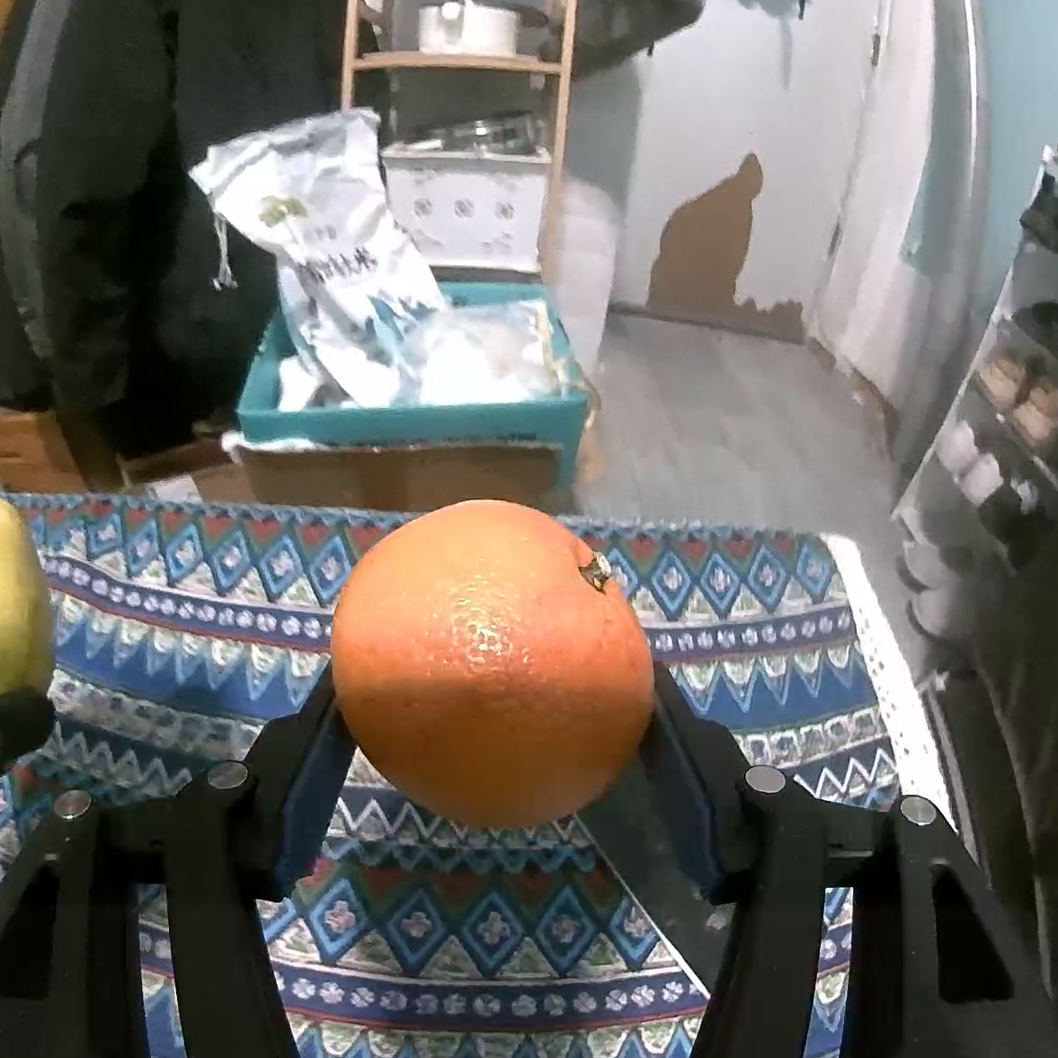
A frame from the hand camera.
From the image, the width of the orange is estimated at 5.2 cm.
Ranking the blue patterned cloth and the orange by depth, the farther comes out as the blue patterned cloth.
